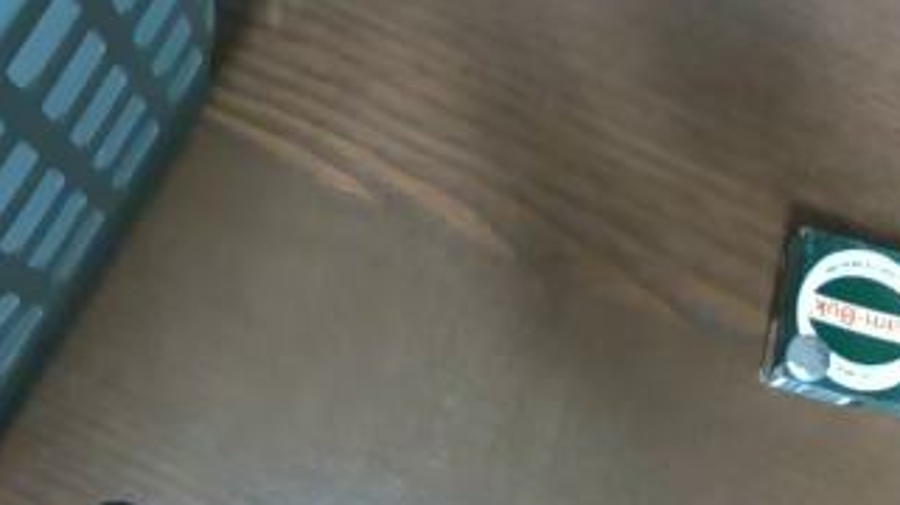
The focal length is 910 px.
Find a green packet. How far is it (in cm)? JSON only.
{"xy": [856, 298], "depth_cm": 35.9}
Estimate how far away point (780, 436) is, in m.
0.368
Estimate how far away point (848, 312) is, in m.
0.357
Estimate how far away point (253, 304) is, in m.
0.359
